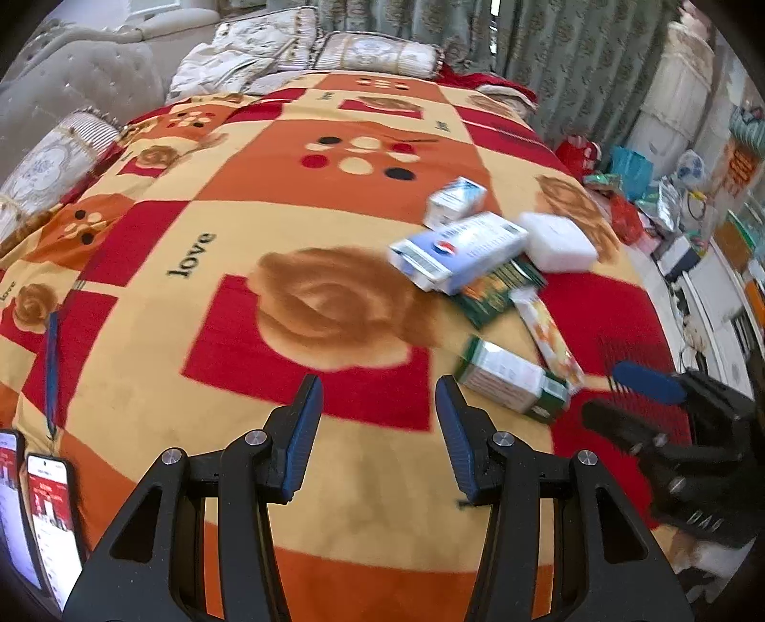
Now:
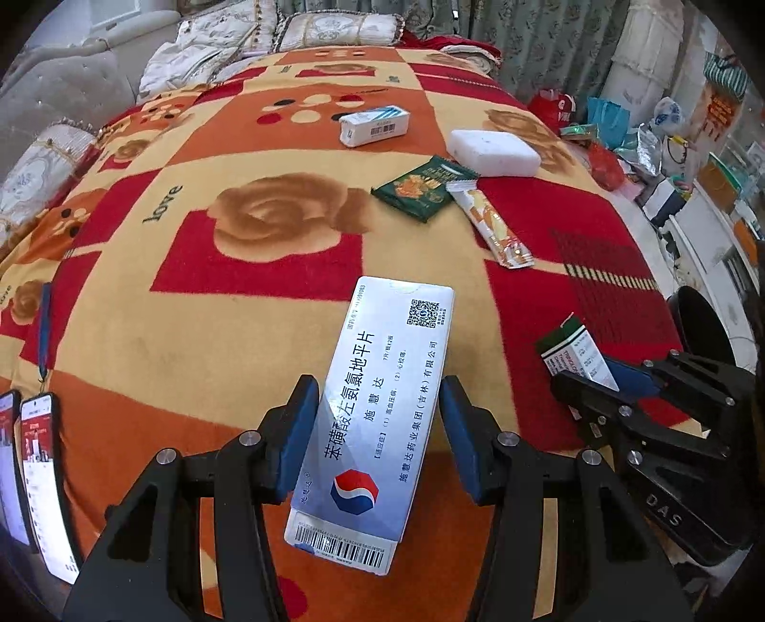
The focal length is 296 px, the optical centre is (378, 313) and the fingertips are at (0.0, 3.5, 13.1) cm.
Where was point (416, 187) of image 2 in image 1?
[481, 286]
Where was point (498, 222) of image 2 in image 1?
[560, 341]
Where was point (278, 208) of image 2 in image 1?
[334, 298]
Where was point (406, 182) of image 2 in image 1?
[473, 279]
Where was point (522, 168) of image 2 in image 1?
[579, 264]
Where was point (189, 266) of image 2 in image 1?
[227, 353]
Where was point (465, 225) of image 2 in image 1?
[528, 343]
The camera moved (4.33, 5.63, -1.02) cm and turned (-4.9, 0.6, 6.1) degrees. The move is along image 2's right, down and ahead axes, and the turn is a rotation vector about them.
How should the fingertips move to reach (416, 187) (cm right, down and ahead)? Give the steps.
Same point in image 1: (481, 286)
Lens distortion: too large to triangulate
Depth ≈ 21.5 cm
Right of the camera ≈ 3.0 cm
Down from the camera ≈ -9.8 cm
From the fingertips = (right, down, depth) − fingertips = (3.0, -9.8, 21.5) − (0.0, 3.5, 13.1) = (3.0, -13.3, 8.4) cm
Between the fingers? no
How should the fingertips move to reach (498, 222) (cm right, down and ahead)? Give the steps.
Same point in image 1: (560, 341)
Lens distortion: too large to triangulate
Depth ≈ 19.5 cm
Right of the camera ≈ 8.7 cm
Down from the camera ≈ -6.6 cm
From the fingertips = (right, down, depth) − fingertips = (8.7, -6.6, 19.5) − (0.0, 3.5, 13.1) = (8.7, -10.1, 6.4) cm
Between the fingers? no
